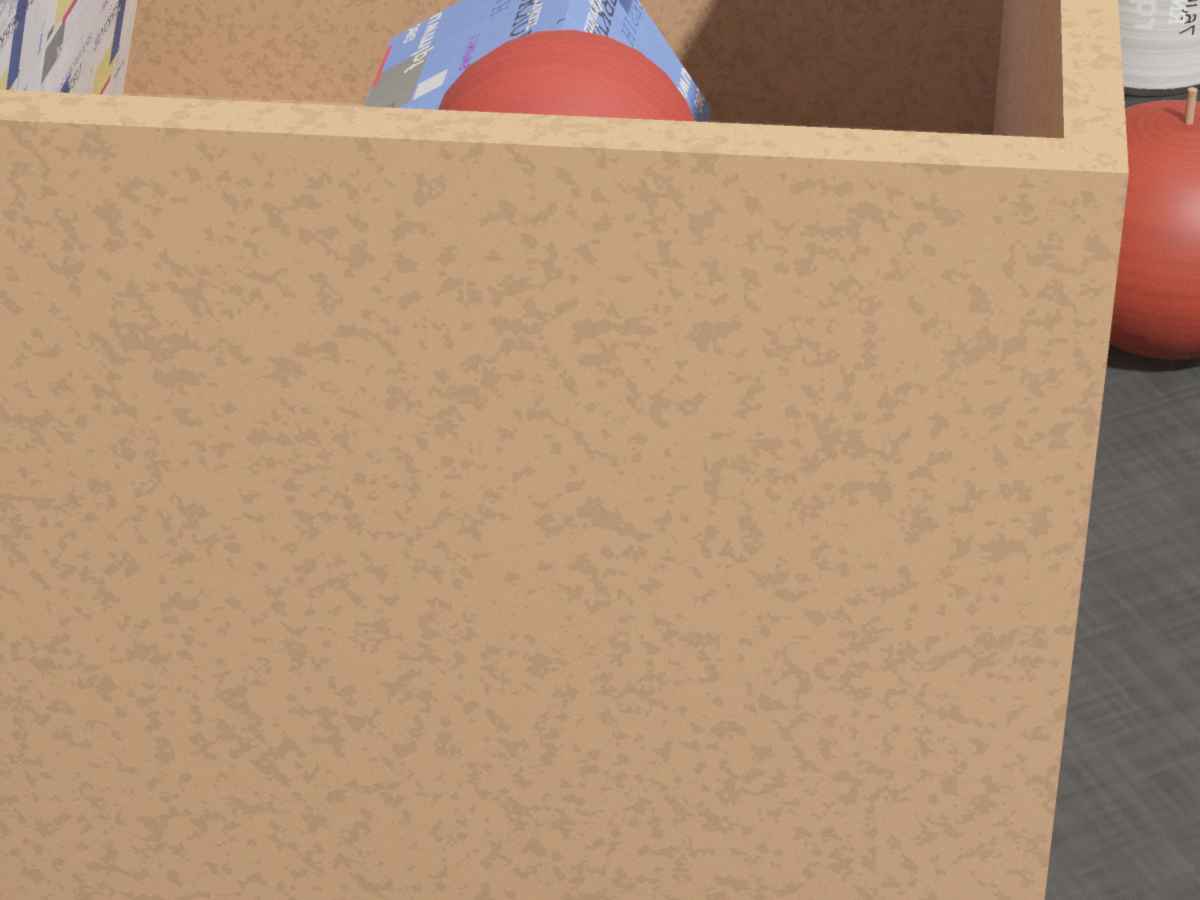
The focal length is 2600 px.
From the lens, the spot at pixel (755, 855) is about 50 cm away.
The spot at pixel (846, 593) lies at a distance from the spot at pixel (559, 201) of about 9 cm.
Looking through the camera, the spot at pixel (24, 30) is about 66 cm away.
